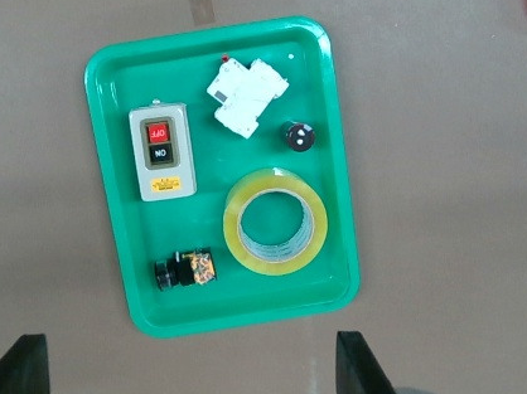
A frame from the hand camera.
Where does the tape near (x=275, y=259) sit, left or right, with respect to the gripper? Right.
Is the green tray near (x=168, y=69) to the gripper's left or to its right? Left.
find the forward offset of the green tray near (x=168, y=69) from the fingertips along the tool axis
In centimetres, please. 38.9 cm.
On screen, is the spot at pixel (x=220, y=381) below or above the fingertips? Below.
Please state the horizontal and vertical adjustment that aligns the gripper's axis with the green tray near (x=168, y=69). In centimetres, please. Left by 5.3 cm / up by 12.6 cm.
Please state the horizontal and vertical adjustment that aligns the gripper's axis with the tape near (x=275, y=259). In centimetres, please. Right by 6.5 cm / down by 8.1 cm.
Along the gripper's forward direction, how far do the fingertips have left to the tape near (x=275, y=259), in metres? 0.362 m.
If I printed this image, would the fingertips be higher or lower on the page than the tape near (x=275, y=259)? Lower.
